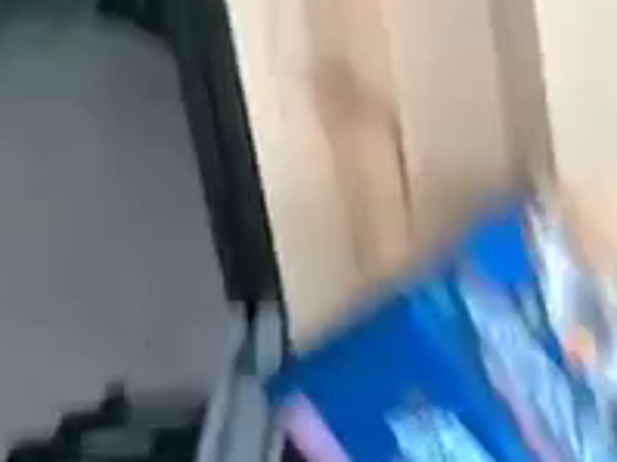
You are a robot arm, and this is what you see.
Q: Which has the larger depth value, the spot at pixel column 26, row 246 or the spot at pixel column 370, row 240?
A: the spot at pixel column 26, row 246
Q: i need the depth for the spot at pixel column 218, row 184
Measure in centimeters.
A: about 33.3 cm
Q: In three-dimensional space, how far apart are the spot at pixel column 252, row 100 and the spot at pixel column 370, row 240? Measure in centimeters.
A: about 5.8 cm
